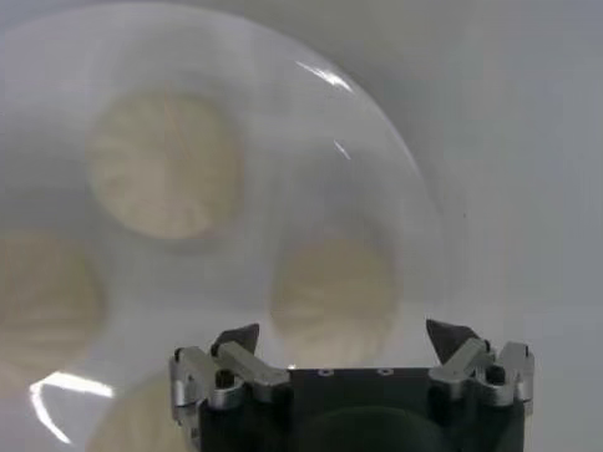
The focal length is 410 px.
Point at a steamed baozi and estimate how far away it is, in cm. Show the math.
Location: (163, 162)
Opposite edges: (87, 166), (243, 166)
Span in pixels = 243 − 87 = 156 px
Real span ≈ 8.4 cm
Distance = focal length × real span ÷ span in pixels = 410 × 8.4 ÷ 156 = 22.1 cm
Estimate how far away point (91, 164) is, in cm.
22.2
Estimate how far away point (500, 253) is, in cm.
30.6
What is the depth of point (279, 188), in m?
0.254
